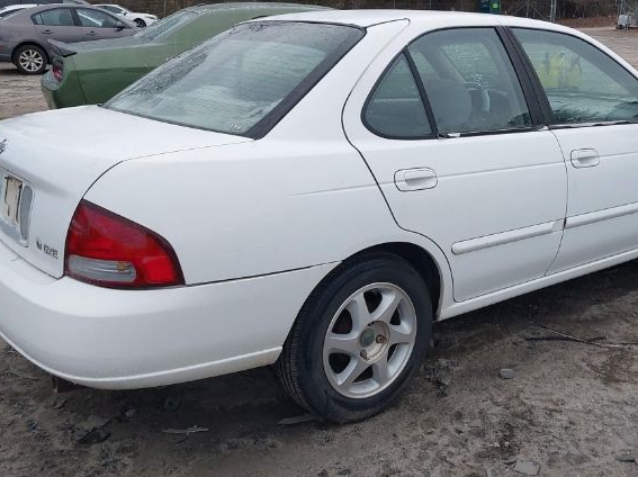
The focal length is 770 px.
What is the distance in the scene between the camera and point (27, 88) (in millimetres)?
15047

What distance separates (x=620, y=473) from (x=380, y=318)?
1060 mm

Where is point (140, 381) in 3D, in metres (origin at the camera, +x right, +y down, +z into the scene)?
(-0.59, 0.47, 2.63)

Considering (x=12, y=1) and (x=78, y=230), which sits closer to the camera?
(x=78, y=230)

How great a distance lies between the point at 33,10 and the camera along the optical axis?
17.2 meters

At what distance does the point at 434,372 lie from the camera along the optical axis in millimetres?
3604

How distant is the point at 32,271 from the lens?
9.27ft

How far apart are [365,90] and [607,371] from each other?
177 cm

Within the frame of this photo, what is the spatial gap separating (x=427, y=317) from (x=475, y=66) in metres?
1.22

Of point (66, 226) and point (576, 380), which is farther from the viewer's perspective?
point (576, 380)

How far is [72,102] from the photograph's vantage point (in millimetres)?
7459

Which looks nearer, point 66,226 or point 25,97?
point 66,226

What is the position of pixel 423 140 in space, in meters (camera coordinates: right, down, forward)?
(0.43, -0.40, 3.12)

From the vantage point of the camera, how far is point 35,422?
3278mm

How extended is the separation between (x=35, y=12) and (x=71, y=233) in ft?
53.6

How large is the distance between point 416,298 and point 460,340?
895 millimetres

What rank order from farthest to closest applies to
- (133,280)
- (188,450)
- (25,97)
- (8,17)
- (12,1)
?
(12,1), (8,17), (25,97), (188,450), (133,280)

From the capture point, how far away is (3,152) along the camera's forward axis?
3128 millimetres

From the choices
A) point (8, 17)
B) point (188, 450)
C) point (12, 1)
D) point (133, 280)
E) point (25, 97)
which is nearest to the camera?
point (133, 280)

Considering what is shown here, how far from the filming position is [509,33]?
365 centimetres

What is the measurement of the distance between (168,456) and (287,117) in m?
1.37

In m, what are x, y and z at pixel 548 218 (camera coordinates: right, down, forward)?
(1.06, -0.09, 3.49)

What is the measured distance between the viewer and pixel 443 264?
3.19m
